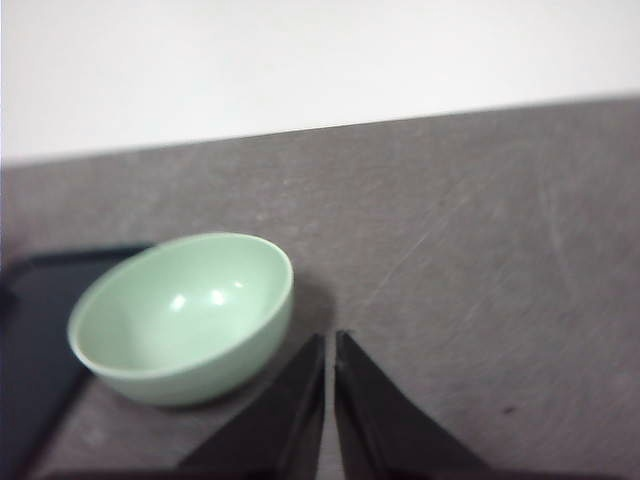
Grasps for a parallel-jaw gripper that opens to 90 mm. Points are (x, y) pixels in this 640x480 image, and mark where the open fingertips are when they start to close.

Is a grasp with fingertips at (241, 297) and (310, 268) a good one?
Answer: Yes

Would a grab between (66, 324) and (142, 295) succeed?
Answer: No

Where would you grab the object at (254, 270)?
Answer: [[252, 306], [316, 280]]

